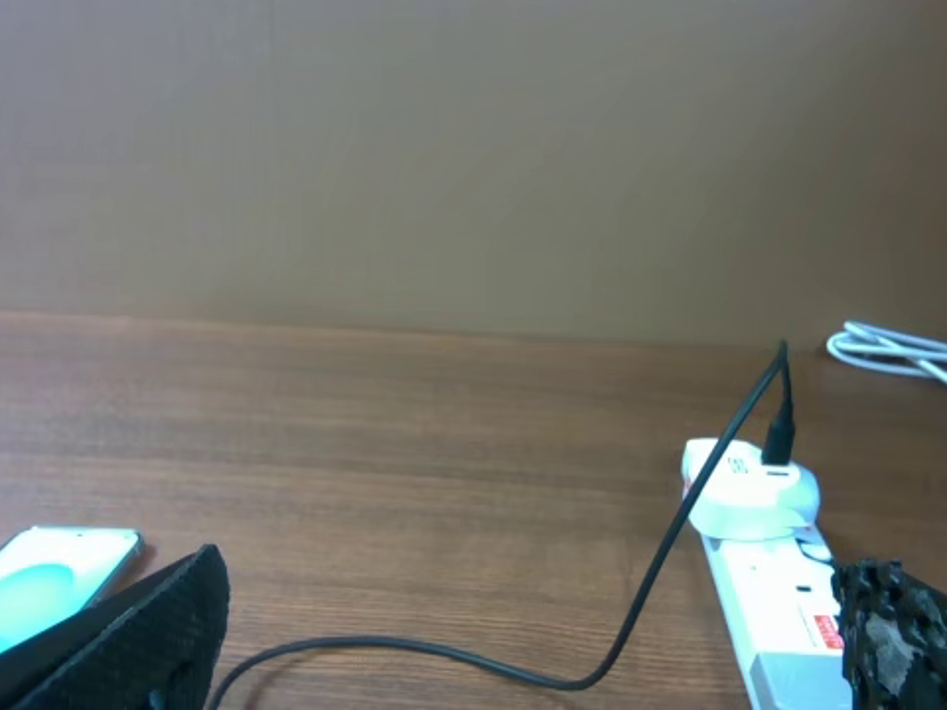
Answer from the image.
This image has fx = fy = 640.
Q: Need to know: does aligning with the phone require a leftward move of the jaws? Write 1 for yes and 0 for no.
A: 1
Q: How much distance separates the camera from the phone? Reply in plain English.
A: That's 323 mm.
